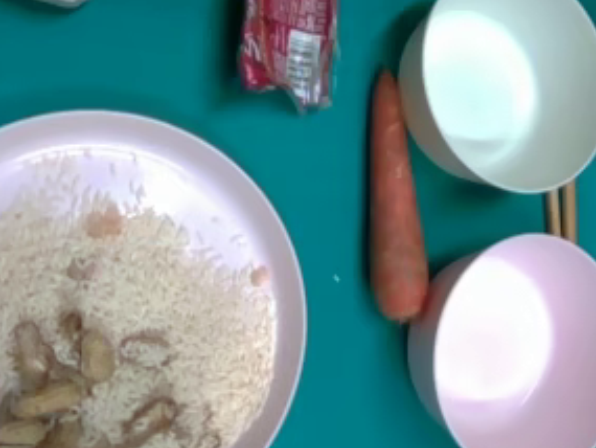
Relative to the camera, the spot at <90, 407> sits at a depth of 29.7 centimetres.
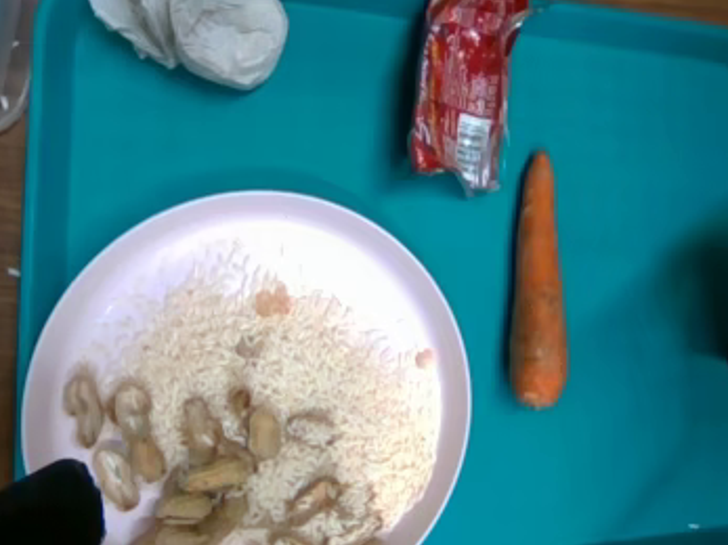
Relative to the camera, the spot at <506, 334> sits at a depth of 34.7 centimetres.
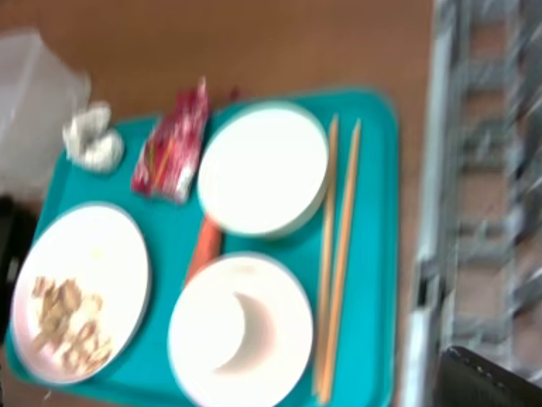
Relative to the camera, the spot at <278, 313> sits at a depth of 35.1 centimetres.
